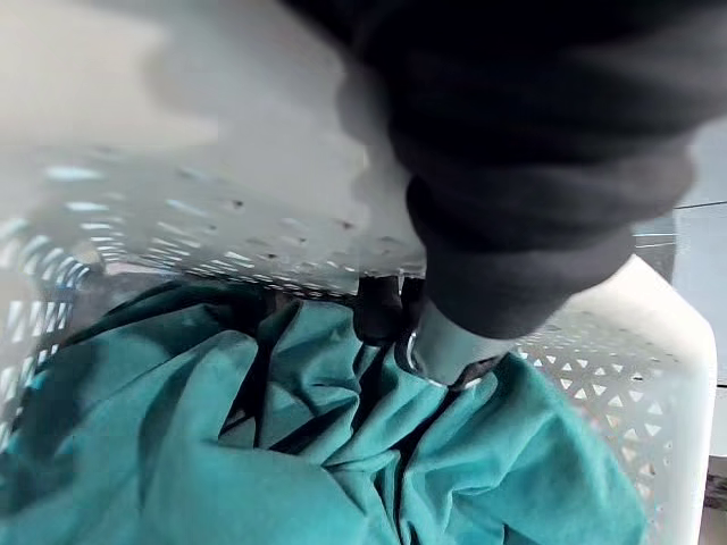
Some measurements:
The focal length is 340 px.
Verify: the spot at (684, 376) has smaller depth from the camera than the spot at (159, 246).
no

what's the real distance the spot at (76, 151) to the spot at (159, 246)
(in mm) Tell me briefly.
Around 70 millimeters, point to point.

What's the camera depth reading for the spot at (586, 494), in mm? Answer in a sentence.
The camera is 158 millimeters from the spot at (586, 494).

Taking the spot at (76, 151) as the closer one, how much farther is the spot at (77, 452), in mm? Tell me briefly.
Around 54 millimeters, I think.

Can you tell how far the spot at (6, 480) is from the camera, in mm? Answer in a sentence.
Its depth is about 109 millimeters.

Give me the depth of the spot at (600, 327). (in mm) Tell me briefly.
Depth: 139 millimeters.

